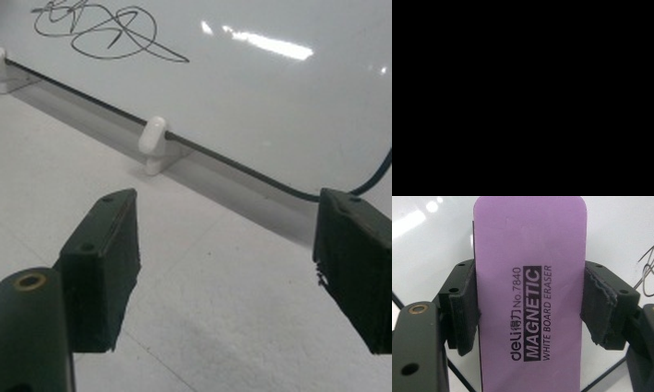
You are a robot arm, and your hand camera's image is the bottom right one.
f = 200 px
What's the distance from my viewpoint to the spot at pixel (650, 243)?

Somewhere near 14.3 centimetres.

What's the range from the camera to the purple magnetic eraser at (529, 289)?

I'd say 9.6 centimetres.

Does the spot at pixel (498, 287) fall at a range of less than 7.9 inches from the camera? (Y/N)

Y.

